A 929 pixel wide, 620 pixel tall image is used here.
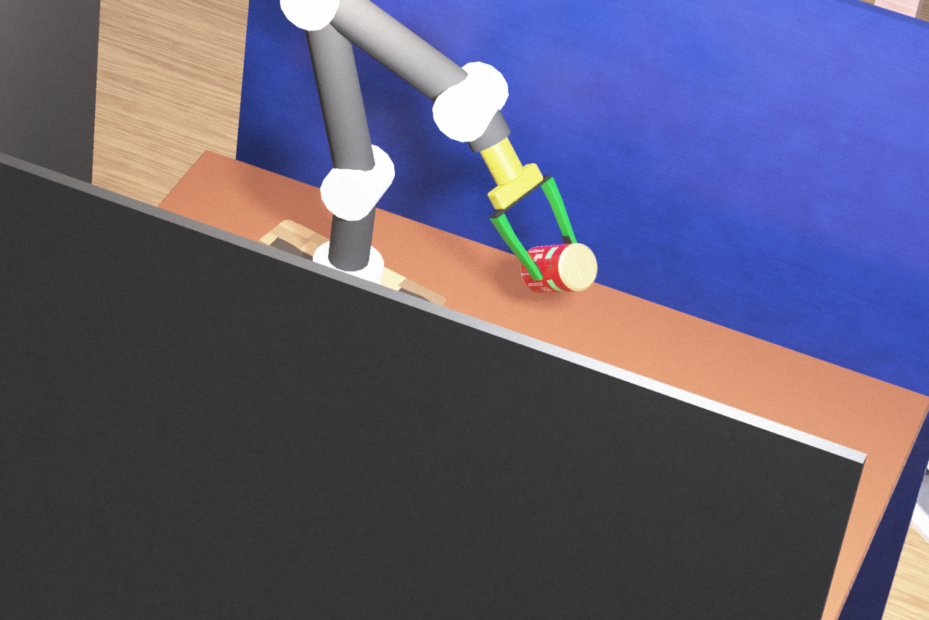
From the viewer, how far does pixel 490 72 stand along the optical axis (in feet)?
14.503

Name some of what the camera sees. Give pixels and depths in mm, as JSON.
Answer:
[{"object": "can", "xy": [562, 268], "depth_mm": 4443}]

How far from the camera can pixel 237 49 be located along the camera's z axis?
6758 mm

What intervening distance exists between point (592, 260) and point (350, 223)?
0.396 m

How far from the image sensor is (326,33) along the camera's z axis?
438.8cm

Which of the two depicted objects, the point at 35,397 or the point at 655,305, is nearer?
the point at 35,397

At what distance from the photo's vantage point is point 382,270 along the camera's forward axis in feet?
15.333

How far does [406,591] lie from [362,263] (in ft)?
2.501

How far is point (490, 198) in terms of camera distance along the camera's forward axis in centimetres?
444.5

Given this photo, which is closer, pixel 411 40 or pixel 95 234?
pixel 95 234

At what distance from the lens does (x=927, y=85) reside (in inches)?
176.75

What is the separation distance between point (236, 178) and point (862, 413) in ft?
3.669

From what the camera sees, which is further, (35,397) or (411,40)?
(411,40)

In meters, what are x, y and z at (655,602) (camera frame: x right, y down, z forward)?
(0.255, 0.391, 3.872)

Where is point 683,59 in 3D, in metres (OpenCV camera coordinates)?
(0.350, -0.400, 4.633)

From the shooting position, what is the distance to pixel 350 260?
462.5cm

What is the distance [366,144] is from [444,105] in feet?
0.590

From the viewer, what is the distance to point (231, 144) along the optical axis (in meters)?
6.465
